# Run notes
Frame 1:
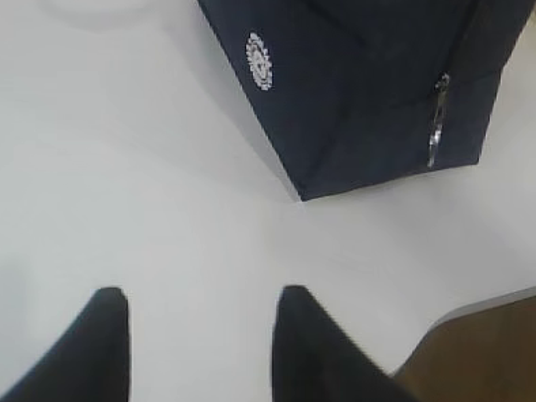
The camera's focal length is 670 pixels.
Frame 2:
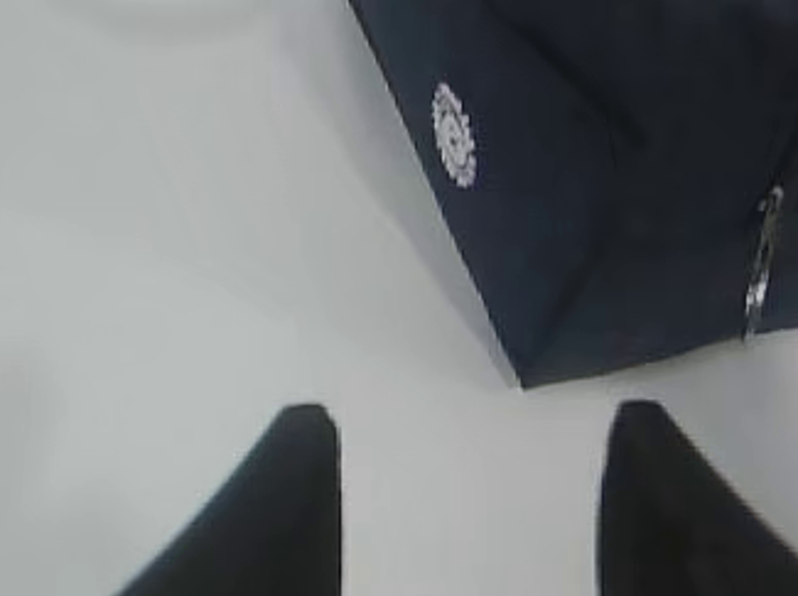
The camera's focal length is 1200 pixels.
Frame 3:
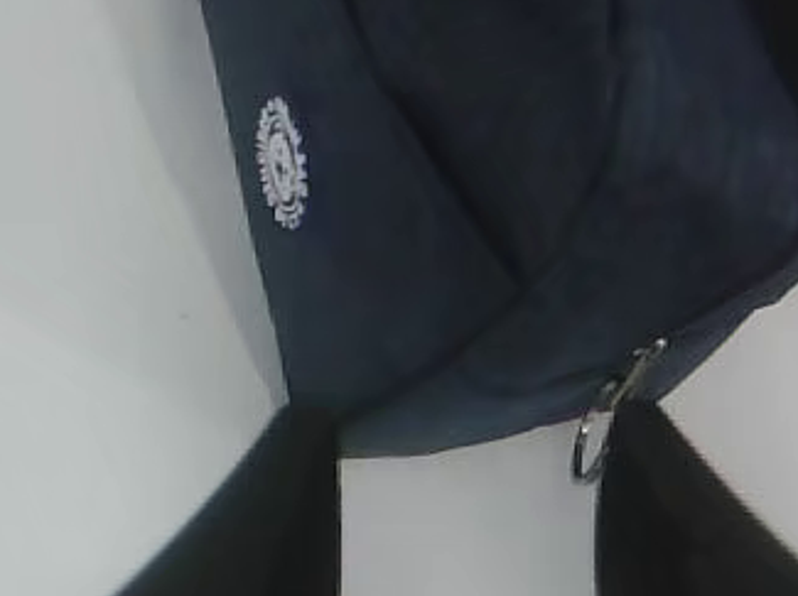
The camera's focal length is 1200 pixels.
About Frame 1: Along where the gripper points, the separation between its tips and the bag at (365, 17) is 0.206 m.
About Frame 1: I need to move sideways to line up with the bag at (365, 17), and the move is 0.077 m to the right.
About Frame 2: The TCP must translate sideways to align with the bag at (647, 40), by 0.045 m to the right.
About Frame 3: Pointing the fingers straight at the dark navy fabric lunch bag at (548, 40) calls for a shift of 0.015 m to the right and 0.017 m up.
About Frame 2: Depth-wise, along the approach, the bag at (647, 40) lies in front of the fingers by 0.187 m.
